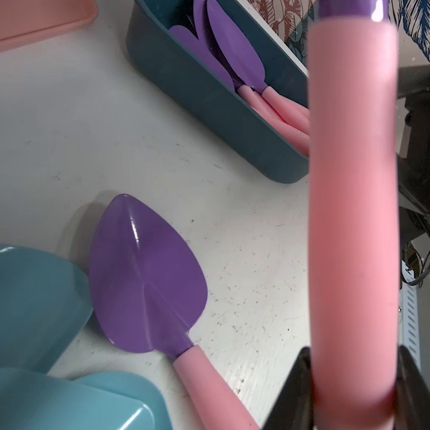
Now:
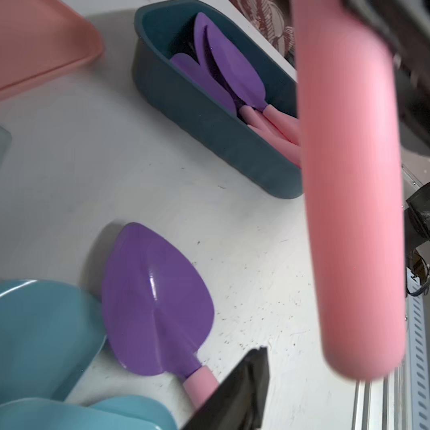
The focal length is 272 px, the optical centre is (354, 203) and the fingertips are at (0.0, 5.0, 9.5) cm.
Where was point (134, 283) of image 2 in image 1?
[124, 256]
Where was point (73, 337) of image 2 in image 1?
[57, 309]
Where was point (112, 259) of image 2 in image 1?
[100, 230]
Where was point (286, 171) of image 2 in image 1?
[285, 155]
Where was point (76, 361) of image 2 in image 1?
[60, 334]
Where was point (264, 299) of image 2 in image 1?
[259, 282]
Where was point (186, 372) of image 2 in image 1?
[176, 351]
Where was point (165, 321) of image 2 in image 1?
[157, 299]
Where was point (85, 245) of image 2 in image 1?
[70, 214]
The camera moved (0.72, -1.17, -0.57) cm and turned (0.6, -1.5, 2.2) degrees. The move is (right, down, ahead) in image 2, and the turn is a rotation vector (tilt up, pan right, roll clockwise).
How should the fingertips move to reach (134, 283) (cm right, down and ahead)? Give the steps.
Same point in image 1: (124, 256)
Lens distortion: small, but non-square pixels can throw off triangulation
Depth by eye ≈ 19.0 cm
Right of the camera ≈ -15.4 cm
Down from the camera ≈ 5.2 cm
Offset = (right, down, depth) - fingertips = (-15.4, 5.2, 19.0) - (0.0, 5.0, 9.5) = (-15.4, 0.2, 9.5) cm
Between the fingers? no
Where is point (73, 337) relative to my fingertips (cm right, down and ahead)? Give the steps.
Same point in image 1: (57, 309)
Lens distortion: small, but non-square pixels can throw off triangulation
Depth by eye ≈ 16.4 cm
Right of the camera ≈ -17.0 cm
Down from the camera ≈ 7.6 cm
Offset = (right, down, depth) - fingertips = (-17.0, 7.6, 16.4) - (0.0, 5.0, 9.5) = (-17.0, 2.6, 6.9) cm
Between the fingers? no
